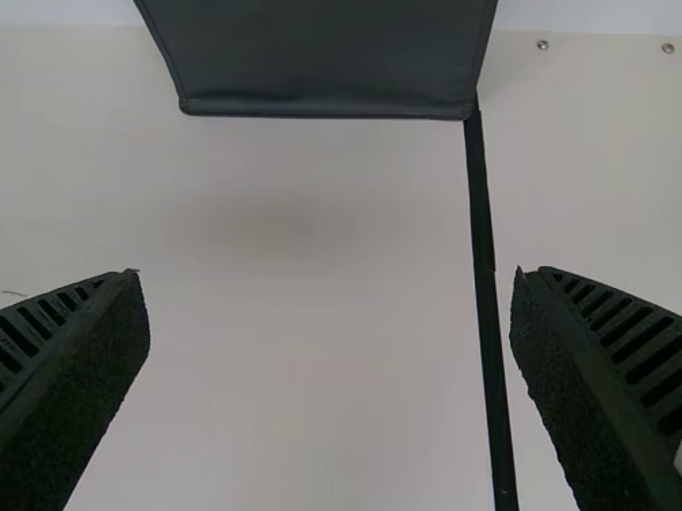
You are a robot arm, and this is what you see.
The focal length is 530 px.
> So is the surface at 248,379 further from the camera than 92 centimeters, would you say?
no
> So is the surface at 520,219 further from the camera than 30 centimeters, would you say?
yes
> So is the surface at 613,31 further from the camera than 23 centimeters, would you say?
yes
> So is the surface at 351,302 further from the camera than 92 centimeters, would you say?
no
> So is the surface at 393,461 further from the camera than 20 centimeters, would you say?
yes
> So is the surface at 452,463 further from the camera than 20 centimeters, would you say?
yes
